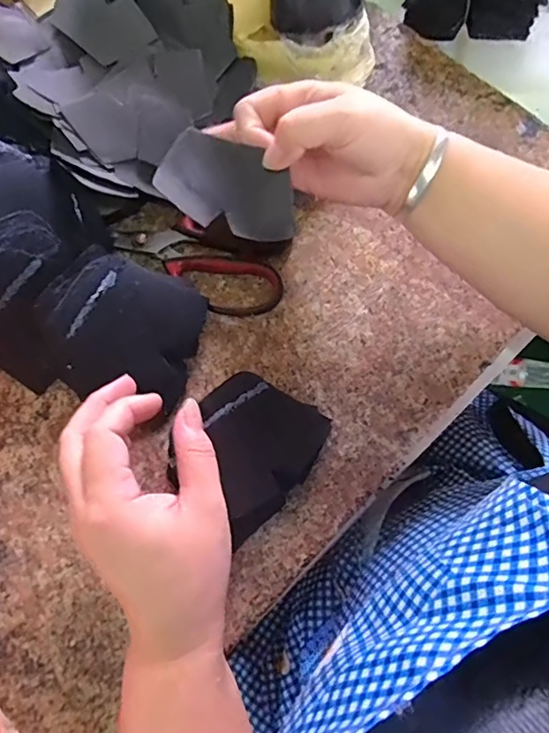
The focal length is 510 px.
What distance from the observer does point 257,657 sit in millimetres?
412

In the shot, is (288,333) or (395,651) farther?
(288,333)

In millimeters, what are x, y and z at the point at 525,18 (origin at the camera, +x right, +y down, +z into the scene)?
(212, -294, 431)

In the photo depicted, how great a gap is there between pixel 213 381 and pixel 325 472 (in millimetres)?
106

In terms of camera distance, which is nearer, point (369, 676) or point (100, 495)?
point (369, 676)

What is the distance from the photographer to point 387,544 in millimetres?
391

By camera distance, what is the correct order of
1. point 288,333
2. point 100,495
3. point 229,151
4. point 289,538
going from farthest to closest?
point 288,333, point 289,538, point 229,151, point 100,495

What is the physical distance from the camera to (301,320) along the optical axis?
1.291 ft

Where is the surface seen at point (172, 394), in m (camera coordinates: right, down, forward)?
(-0.076, 0.021, 0.378)

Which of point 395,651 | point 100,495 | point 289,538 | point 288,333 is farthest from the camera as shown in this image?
point 288,333

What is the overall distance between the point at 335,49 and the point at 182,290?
221 mm

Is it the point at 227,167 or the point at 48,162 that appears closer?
the point at 227,167

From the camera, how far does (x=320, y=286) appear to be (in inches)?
15.79

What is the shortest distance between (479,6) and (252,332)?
340 millimetres

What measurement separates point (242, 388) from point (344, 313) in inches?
3.97

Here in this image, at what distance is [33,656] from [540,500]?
329mm

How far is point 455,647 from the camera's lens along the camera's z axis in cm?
16.9

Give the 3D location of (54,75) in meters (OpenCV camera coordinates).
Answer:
(-0.169, -0.223, 0.391)

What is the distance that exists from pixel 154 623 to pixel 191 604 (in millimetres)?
22

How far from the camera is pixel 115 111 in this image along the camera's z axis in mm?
383

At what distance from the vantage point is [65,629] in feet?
1.12

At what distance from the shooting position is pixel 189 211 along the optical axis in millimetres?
310

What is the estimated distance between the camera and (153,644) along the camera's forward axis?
243mm
